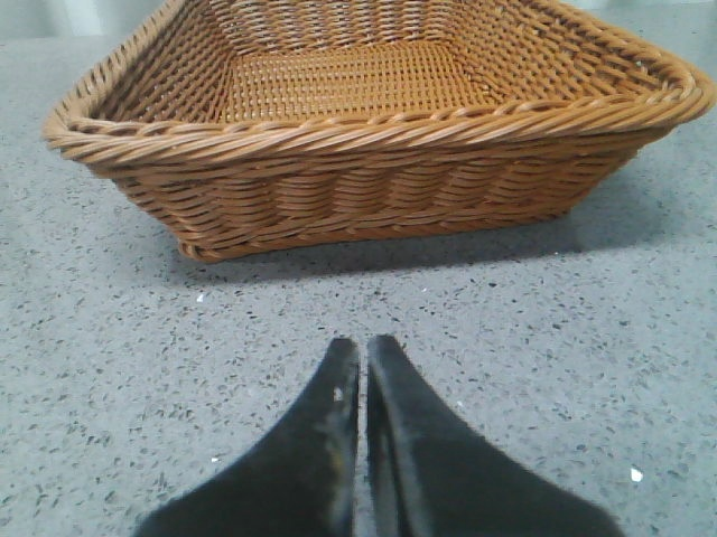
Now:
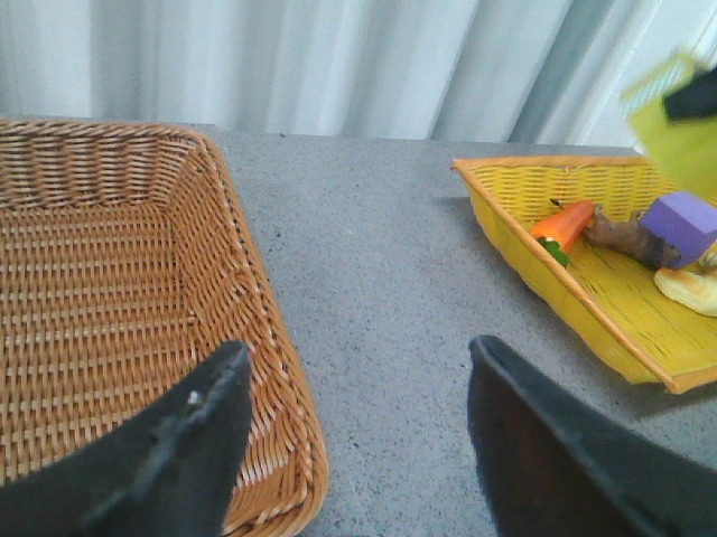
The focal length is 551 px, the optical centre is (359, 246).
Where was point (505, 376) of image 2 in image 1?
on the gripper
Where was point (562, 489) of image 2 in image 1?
on the gripper
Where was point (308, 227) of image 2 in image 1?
hidden
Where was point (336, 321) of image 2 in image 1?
hidden
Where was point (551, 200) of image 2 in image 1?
out of view
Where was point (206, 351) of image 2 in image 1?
[510, 101]
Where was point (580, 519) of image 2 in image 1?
on the gripper
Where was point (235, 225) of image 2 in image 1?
out of view
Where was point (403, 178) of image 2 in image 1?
[694, 26]
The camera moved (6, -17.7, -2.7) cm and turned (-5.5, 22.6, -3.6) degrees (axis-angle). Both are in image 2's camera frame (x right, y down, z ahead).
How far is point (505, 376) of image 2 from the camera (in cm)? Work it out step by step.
Match in image 1: it moves with the camera, so can't triangulate
Estimated depth ≈ 9.3 cm
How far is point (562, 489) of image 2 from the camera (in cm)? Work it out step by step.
Match in image 1: it moves with the camera, so can't triangulate
Estimated depth ≈ 7.1 cm
